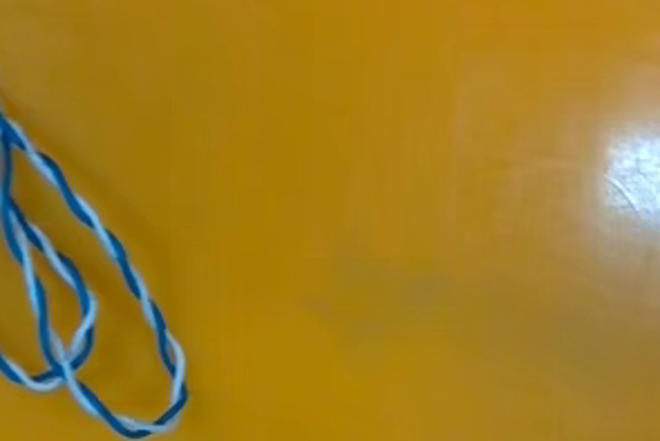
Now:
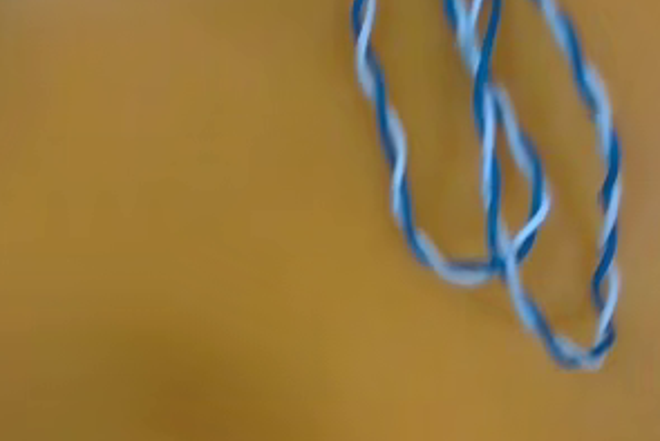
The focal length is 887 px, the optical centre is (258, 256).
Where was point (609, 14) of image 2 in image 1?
[99, 145]
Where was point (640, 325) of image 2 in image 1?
[209, 380]
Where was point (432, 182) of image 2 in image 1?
[4, 312]
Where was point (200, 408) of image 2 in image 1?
out of view
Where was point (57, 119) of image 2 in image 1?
out of view
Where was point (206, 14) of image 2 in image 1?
out of view
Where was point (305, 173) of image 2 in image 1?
out of view
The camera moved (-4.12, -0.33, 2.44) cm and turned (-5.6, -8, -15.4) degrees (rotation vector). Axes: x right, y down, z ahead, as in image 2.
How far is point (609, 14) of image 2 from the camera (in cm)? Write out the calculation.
Match in image 1: (99, 145)
Lens distortion: small
Corrected for the turn = (99, 145) rotated by (5.6, 8, 15.4) degrees = (268, 36)
Parallax in x = 268 - 609 = -341 px
Pixels from centre = 268 - 258 = 10 px
Depth = (focal length * move right - pixels from centre * move ahead) / parallax = (887 * (-4.12) - 10 * 2.44) / (-341) = (-3654.44 - 24.4) / (-341) = -3678.84 / (-341) = 10.8 cm
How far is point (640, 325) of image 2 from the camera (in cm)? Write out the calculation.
Match in image 1: (209, 380)
Lens distortion: small
Corrected for the turn = (209, 380) rotated by (5.6, 8, 15.4) degrees = (312, 293)
Parallax in x = 312 - 640 = -328 px
Pixels from centre = 312 - 258 = 54 px
Depth = (focal length * move right - pixels from centre * move ahead) / parallax = (887 * (-4.12) - 54 * 2.44) / (-328) = (-3654.44 - 131.76) / (-328) = -3786.2 / (-328) = 11.5 cm
